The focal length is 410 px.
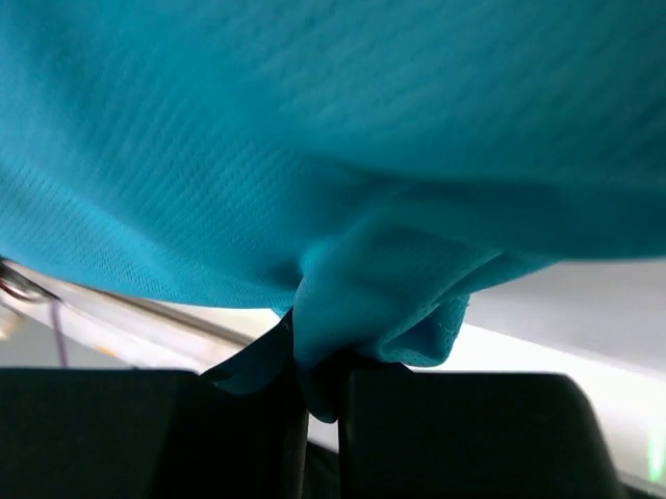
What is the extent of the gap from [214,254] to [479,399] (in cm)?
8.6

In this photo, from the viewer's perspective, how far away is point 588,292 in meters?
0.105

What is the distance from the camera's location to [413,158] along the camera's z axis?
7.7 centimetres

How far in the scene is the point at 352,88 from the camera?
0.070 m

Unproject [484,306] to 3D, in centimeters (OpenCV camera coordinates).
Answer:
(4.6, 1.9, 13.1)

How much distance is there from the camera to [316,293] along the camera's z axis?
0.097m

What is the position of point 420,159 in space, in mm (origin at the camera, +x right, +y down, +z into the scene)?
(15, -16, 77)

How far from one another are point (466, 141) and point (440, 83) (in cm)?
1.1

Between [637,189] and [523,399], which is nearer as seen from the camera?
[523,399]

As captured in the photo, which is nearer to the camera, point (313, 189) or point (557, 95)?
point (557, 95)

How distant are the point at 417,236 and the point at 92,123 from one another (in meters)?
0.074

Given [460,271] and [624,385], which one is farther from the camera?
[624,385]

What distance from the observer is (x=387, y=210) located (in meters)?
0.087

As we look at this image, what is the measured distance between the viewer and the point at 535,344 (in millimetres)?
140

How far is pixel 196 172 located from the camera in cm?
8.9

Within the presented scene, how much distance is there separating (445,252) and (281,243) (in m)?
0.039

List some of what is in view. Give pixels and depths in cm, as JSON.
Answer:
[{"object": "teal cloth", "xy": [354, 301], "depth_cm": 9.5}]

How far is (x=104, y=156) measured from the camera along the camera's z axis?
0.297 ft
